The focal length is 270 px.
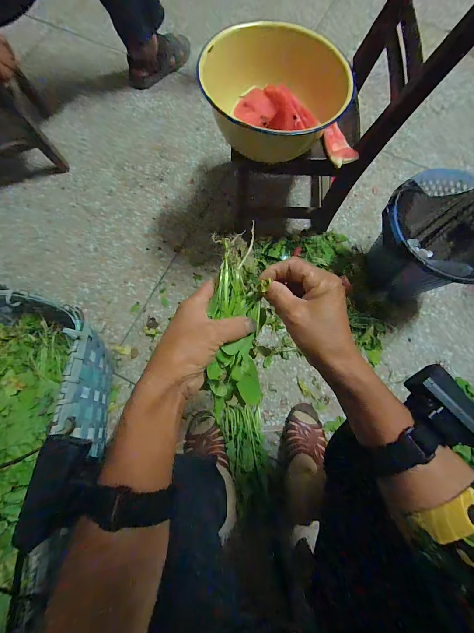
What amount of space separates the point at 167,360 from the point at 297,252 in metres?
0.598

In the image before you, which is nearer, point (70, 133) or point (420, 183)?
point (420, 183)

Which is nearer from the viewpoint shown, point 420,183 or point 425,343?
point 420,183

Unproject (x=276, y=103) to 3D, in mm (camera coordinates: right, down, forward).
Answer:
(69, -372, 475)

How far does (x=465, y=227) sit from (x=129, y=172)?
90.3 centimetres

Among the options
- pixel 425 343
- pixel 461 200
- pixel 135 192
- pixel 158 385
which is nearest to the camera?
pixel 158 385

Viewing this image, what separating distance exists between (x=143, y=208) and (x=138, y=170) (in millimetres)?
130

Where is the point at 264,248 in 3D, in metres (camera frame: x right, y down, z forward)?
(0.077, -0.188, 0.757)

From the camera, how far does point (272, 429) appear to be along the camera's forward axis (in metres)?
0.647

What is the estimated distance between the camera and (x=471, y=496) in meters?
0.210

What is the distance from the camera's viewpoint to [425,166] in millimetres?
870

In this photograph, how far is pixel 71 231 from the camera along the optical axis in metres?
0.773

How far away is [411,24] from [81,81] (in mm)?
991

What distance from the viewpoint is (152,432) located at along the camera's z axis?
0.751ft

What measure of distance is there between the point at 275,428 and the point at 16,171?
1004mm

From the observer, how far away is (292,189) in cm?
82.4

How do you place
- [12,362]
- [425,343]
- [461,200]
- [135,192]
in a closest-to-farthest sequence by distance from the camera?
[12,362]
[461,200]
[425,343]
[135,192]

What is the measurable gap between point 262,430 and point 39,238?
0.788 meters

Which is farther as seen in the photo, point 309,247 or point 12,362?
point 309,247

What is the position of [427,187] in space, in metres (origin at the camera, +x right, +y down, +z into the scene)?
(0.420, -0.283, 0.599)

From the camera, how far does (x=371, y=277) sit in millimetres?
680

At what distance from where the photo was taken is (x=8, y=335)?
1.854 ft

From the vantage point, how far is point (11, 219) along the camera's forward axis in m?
0.775
